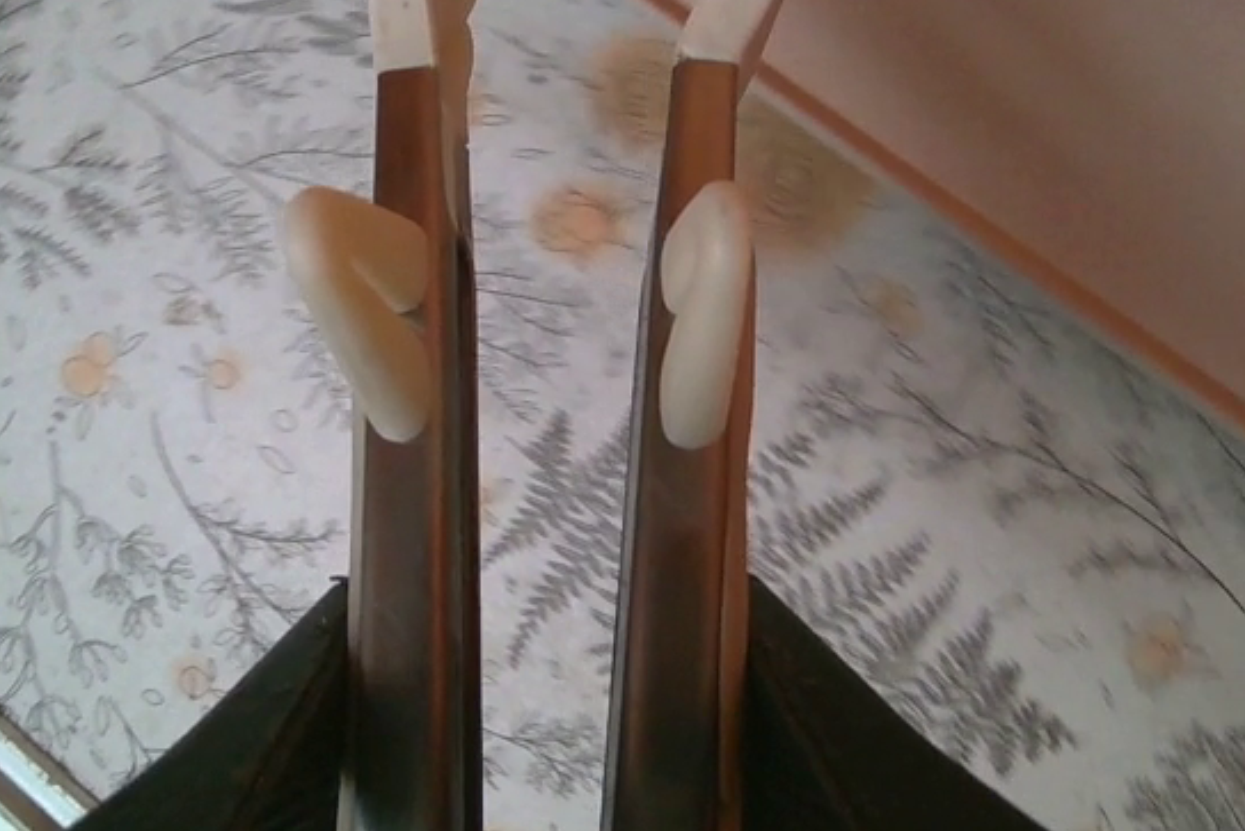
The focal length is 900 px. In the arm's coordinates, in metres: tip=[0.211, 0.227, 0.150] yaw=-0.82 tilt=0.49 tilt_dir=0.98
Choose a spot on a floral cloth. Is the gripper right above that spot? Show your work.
Floral cloth: at (69, 445)
Where the gripper would land: (541, 620)
Offset right in the picture ≈ -0.152 m
Offset up in the picture ≈ 0.000 m
Picture right, in the arm's axes = (cos(yaw), sin(yaw)) = (cos(-0.82), sin(-0.82)) = (0.682, -0.731)
Picture up, in the arm's axes = (-sin(yaw), cos(yaw)) = (0.731, 0.682)
Move = offset right · picture right + offset up · picture up = -0.152 · (0.682, -0.731) + 0.000 · (0.731, 0.682) = (-0.104, 0.111) m
Target = tip + move = (0.211, 0.227) + (-0.104, 0.111) = (0.107, 0.338) m
Distance to move = √((-0.104)² + 0.111²) = 0.152 m
Lined up (within 0.02 m)? 0.152 ≥ 0.02, so no
